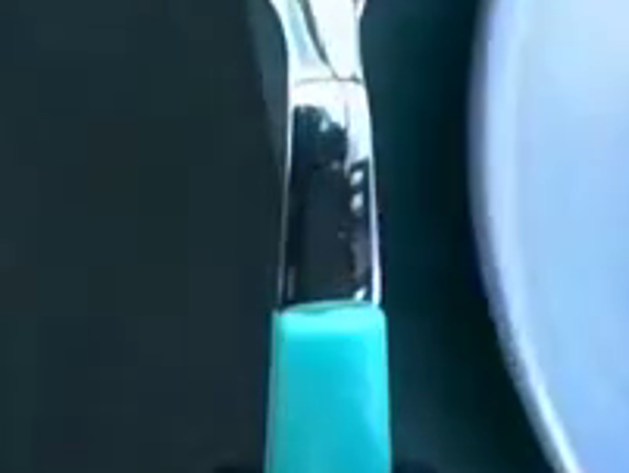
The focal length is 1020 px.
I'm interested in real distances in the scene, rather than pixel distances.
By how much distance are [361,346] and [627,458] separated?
0.143 m

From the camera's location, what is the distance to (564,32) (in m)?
0.231

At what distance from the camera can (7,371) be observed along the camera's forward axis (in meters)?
0.199

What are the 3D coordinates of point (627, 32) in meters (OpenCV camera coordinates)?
(0.071, -0.046, 0.243)

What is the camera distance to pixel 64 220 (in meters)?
0.205

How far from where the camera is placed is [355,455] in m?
0.096

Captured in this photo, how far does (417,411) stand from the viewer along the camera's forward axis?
0.227 m

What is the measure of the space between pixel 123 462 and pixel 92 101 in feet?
0.244

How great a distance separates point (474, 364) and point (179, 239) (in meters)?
0.073

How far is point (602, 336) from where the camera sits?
0.742 feet

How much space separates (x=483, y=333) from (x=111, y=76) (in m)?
0.100

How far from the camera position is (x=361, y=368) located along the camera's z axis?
9.6cm

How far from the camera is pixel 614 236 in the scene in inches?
9.36

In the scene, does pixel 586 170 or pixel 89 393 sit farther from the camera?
pixel 586 170

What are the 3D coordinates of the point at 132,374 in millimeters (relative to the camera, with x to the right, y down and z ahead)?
(-38, 29, 208)
